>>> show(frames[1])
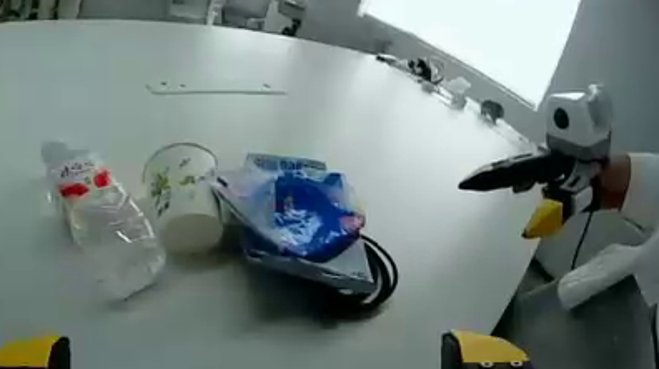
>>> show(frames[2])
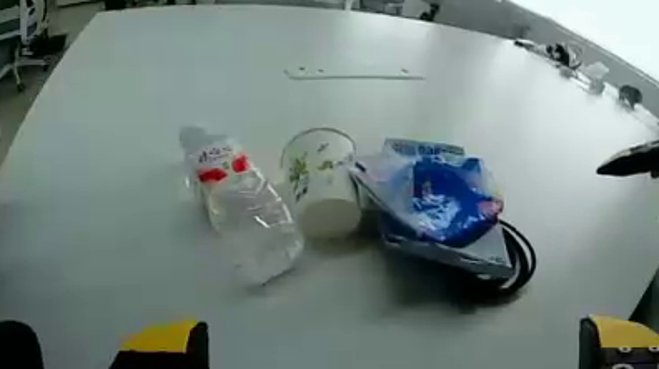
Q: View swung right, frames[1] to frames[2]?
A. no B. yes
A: A
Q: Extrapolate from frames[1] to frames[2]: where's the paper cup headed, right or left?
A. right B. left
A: A
